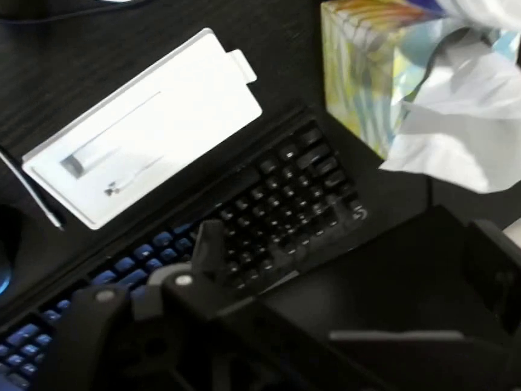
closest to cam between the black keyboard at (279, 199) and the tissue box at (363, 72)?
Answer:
The tissue box
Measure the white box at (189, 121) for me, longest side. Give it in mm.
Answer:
216 mm
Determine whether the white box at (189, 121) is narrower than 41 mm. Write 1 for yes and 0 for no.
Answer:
0
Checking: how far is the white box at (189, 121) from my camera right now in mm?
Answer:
431 mm
